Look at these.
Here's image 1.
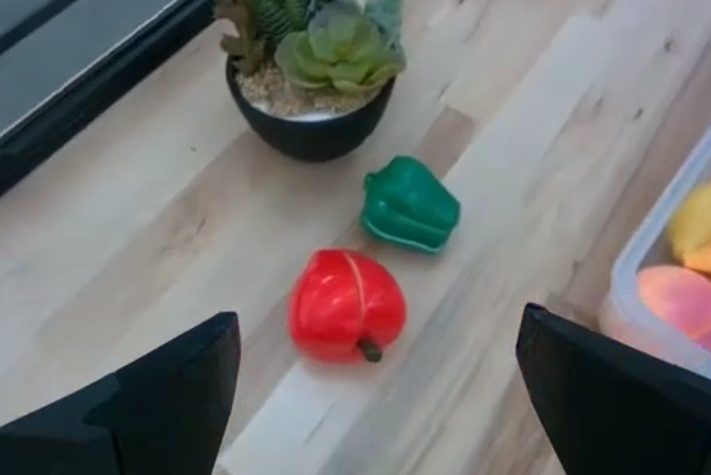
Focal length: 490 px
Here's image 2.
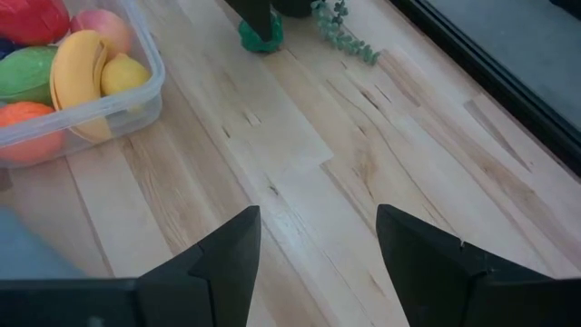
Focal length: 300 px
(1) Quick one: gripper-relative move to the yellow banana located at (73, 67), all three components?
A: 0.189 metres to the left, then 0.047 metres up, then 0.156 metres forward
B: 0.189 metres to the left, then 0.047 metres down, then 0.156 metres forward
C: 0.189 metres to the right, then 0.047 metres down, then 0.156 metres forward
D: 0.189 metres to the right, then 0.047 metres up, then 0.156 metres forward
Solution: A
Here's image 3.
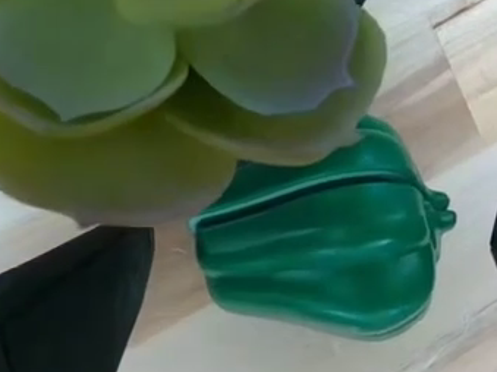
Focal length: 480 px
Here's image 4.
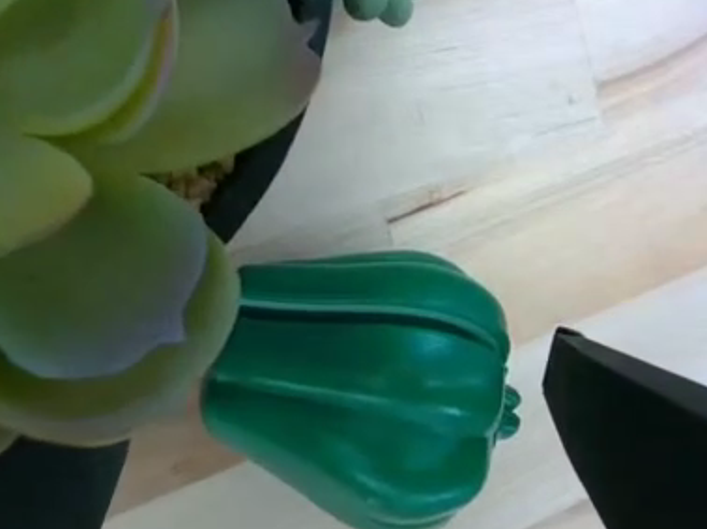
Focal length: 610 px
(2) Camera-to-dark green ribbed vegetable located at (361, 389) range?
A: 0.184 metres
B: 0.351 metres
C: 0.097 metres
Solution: C
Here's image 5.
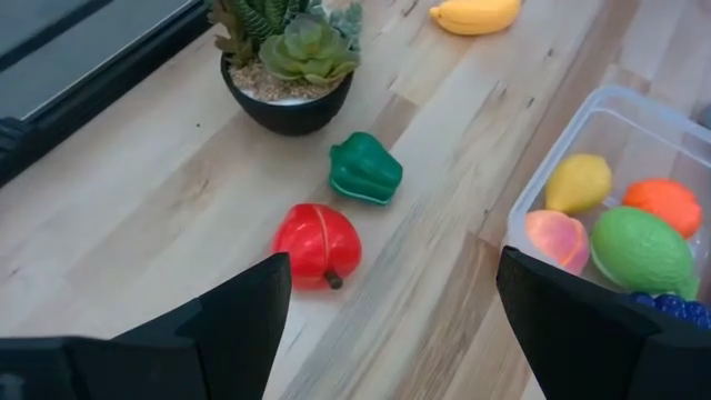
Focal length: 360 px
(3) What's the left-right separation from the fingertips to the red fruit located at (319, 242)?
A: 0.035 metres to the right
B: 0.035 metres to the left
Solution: B
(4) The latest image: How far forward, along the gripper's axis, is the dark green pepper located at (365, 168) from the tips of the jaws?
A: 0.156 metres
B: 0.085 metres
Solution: A
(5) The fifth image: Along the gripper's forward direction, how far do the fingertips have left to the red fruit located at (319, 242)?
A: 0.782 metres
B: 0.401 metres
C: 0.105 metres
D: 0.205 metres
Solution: C
